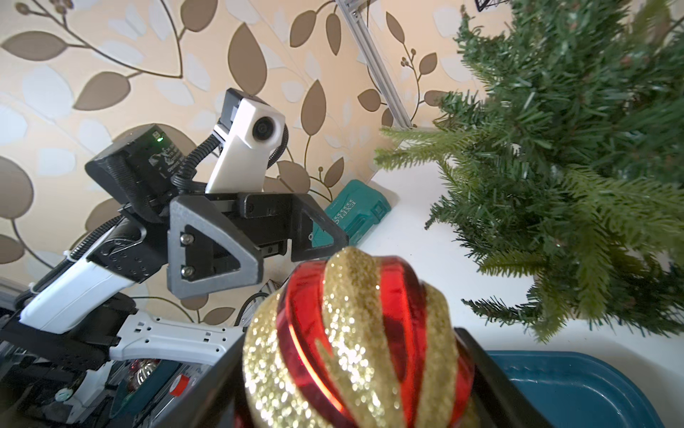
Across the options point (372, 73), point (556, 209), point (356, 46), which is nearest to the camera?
point (556, 209)

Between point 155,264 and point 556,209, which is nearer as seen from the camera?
point 556,209

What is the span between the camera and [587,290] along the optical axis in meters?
0.155

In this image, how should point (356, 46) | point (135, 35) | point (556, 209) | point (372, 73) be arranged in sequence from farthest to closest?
1. point (372, 73)
2. point (356, 46)
3. point (135, 35)
4. point (556, 209)

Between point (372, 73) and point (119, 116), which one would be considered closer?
point (119, 116)

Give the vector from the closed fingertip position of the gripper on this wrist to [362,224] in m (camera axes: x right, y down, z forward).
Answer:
(0.044, -0.013, 0.591)

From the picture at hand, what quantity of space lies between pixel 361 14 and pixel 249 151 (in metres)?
0.724

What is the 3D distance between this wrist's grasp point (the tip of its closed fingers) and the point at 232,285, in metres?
0.101

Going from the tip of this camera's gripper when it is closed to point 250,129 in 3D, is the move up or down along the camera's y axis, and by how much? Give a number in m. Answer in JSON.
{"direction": "up", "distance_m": 0.111}

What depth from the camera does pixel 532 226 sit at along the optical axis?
0.647 feet

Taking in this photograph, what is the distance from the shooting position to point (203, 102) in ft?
2.011

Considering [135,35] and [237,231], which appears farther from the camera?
[135,35]

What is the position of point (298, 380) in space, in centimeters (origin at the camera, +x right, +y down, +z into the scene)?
(-1.4, 4.5, 6.8)

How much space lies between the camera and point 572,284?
17.3 centimetres

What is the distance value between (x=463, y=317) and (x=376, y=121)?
0.674 m

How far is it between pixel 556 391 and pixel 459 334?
365 millimetres

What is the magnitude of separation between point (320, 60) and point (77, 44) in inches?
21.17

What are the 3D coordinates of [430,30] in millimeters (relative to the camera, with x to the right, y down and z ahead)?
(205, -417, 595)

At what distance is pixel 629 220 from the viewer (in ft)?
0.478

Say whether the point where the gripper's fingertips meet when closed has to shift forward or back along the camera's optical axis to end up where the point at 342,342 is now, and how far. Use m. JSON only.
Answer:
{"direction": "back", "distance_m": 0.024}

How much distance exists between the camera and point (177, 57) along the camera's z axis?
56.5cm

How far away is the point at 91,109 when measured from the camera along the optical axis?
1.704 ft

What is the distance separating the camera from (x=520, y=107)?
0.165 m

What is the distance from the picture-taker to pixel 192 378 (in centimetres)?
7.1

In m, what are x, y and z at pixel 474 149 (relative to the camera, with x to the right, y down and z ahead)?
(0.114, -0.050, 0.215)

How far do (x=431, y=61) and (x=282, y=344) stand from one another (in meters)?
0.758

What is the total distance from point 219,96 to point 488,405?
75.0 centimetres
